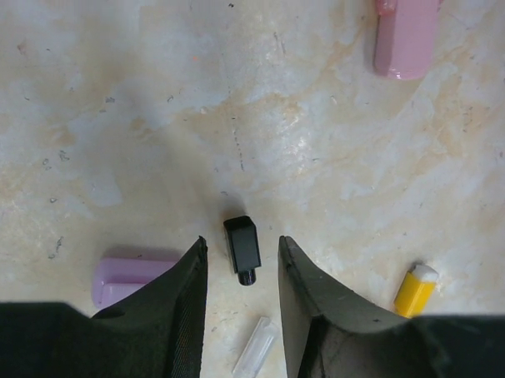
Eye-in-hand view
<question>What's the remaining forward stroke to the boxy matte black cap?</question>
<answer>0.007 metres</answer>
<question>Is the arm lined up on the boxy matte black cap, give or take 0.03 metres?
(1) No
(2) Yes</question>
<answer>2</answer>
